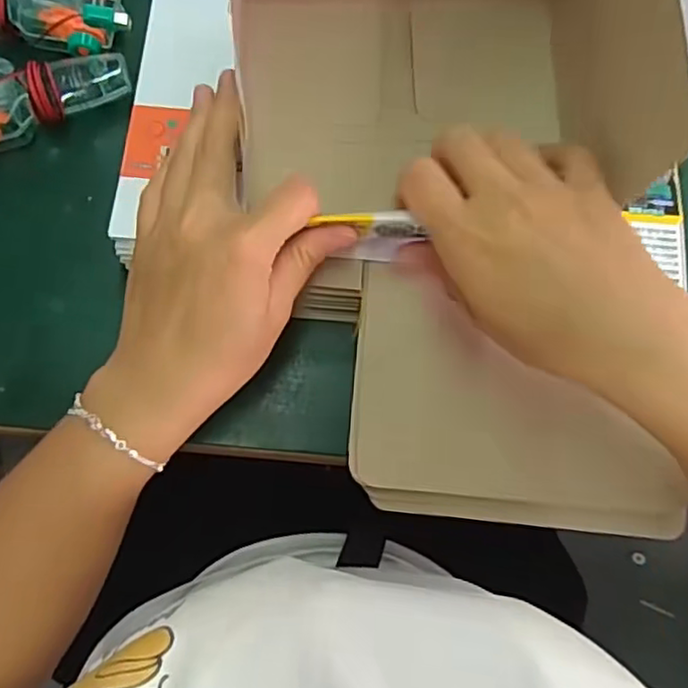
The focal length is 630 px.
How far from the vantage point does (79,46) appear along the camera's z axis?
0.360m

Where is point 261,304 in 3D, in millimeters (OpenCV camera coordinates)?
(-37, -19, 272)

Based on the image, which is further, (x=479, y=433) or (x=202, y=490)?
(x=202, y=490)

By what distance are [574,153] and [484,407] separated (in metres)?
0.135

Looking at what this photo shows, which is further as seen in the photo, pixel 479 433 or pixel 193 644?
pixel 479 433

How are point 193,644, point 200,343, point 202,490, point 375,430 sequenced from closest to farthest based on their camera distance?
point 193,644 < point 200,343 < point 375,430 < point 202,490

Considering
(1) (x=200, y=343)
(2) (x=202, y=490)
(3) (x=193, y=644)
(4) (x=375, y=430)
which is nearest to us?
(3) (x=193, y=644)

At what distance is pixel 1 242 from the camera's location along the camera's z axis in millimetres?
349

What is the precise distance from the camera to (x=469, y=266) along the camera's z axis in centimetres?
27.0

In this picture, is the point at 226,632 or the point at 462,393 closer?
the point at 226,632

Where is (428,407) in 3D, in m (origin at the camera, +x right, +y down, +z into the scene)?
(0.042, 0.030, 0.339)

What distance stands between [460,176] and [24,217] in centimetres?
25.6

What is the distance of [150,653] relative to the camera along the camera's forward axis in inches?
8.70

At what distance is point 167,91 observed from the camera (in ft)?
1.154

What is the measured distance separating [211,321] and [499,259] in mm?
123

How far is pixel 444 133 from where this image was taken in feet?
0.978

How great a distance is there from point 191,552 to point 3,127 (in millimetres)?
327

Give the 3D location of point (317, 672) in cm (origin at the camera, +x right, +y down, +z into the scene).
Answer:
(-1.0, 10.2, 21.5)

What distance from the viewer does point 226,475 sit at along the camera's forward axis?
1.609ft

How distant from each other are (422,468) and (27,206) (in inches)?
10.85

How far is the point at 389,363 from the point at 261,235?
10.7 centimetres

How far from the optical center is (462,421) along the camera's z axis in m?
0.342

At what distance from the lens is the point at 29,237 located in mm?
352
